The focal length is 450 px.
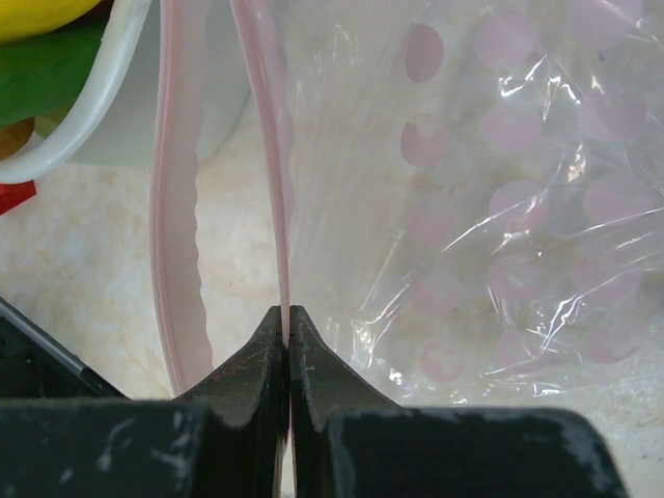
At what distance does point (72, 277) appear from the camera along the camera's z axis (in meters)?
0.404

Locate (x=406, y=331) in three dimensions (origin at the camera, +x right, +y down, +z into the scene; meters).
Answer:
(0.047, 0.053, 0.294)

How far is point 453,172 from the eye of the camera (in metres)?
0.282

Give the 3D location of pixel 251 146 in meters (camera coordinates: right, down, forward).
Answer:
(-0.061, -0.076, 0.333)

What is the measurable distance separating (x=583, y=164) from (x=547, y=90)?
0.047 m

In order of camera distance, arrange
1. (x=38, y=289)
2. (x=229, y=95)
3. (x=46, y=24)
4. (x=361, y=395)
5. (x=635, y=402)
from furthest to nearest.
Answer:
1. (x=38, y=289)
2. (x=229, y=95)
3. (x=635, y=402)
4. (x=46, y=24)
5. (x=361, y=395)

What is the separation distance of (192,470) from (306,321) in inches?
3.87

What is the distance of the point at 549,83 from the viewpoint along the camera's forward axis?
26.3 cm

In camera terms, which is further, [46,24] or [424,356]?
[424,356]

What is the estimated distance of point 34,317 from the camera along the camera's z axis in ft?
1.393

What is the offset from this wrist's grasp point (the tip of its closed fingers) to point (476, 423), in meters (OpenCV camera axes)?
(0.025, -0.009, -0.115)

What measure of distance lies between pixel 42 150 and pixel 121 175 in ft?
0.600

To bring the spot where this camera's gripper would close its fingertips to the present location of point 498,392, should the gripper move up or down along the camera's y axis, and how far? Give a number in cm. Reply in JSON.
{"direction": "down", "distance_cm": 6.5}

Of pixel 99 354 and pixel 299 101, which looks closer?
pixel 299 101

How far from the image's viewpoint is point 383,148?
297mm

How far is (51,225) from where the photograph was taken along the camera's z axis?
413 millimetres

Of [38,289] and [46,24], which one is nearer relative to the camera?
[46,24]

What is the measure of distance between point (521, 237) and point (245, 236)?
0.188m

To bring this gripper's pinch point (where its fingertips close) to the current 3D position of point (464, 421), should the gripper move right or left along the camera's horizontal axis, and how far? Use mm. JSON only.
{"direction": "right", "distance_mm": 24}

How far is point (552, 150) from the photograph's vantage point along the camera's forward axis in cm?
26.3

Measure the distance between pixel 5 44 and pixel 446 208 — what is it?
0.242 meters

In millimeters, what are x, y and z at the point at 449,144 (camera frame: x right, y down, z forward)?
(72, -64, 283)

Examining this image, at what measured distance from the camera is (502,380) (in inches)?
10.78

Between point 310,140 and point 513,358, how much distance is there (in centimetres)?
19.1

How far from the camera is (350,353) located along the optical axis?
308 millimetres

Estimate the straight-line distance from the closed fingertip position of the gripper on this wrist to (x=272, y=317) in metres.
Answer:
0.019

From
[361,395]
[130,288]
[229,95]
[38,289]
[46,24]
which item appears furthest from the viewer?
[38,289]
